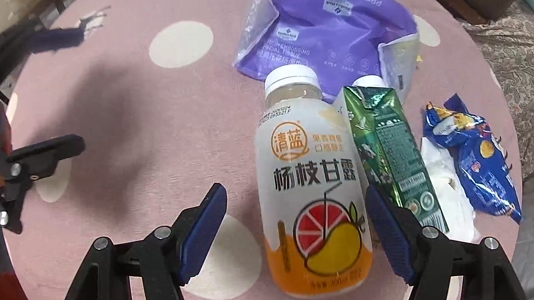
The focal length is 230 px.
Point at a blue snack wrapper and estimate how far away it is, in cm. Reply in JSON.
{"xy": [451, 127], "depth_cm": 17.2}
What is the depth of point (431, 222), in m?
0.121
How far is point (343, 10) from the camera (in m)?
0.180
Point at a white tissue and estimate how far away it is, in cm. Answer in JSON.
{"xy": [458, 212], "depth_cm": 13.7}
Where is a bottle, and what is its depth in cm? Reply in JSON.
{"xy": [317, 238], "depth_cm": 10.1}
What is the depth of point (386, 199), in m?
0.096
